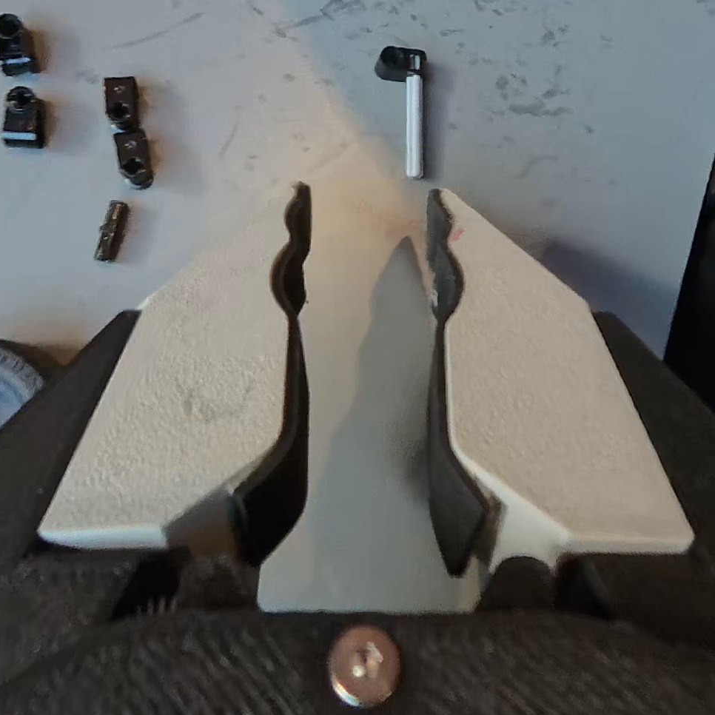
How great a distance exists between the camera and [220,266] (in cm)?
10.3

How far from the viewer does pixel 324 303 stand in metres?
0.17

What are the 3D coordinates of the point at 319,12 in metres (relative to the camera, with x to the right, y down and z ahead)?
(-0.011, -0.107, 0.167)

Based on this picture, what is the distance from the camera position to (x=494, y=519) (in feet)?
0.24

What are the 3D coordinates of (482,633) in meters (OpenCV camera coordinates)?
(0.011, 0.023, 0.057)

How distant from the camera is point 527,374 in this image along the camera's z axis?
84 millimetres

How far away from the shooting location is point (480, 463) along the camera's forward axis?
0.243 feet

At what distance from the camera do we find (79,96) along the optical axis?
0.16 m

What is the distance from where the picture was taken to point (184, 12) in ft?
0.53

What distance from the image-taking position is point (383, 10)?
171 millimetres

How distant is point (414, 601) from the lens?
166mm
